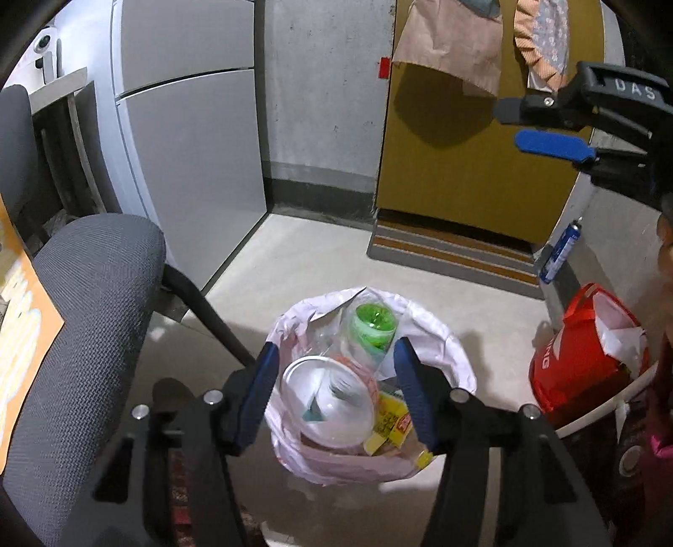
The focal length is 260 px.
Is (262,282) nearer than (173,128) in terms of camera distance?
No

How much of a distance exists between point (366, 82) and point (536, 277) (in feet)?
3.014

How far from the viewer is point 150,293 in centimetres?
14.5

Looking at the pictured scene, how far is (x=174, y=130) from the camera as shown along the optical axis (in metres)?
0.420

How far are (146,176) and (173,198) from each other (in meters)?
0.107

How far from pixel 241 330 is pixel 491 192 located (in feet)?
2.946

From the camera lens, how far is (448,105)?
0.554m

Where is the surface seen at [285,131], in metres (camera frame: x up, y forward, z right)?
(0.563, 0.829, -0.184)

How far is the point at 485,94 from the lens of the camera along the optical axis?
0.472 metres

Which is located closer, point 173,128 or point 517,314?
point 173,128

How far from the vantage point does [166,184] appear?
468 mm

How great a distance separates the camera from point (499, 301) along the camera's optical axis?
68.4cm

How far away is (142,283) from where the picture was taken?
0.143m

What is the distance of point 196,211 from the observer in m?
0.600

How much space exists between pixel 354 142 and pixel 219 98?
0.479 metres

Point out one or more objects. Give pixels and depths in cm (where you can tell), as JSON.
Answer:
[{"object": "grey fridge", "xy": [189, 148], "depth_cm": 49.3}, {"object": "striped doormat", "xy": [454, 253], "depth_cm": 83.3}, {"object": "green plastic bottle", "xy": [374, 324]}, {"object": "pale pink bag", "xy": [436, 337]}, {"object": "red bag", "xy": [579, 353]}, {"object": "grey office chair", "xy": [84, 294]}]

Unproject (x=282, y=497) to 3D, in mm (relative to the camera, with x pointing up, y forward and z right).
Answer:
(-412, 364, -103)

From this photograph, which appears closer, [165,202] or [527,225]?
[165,202]
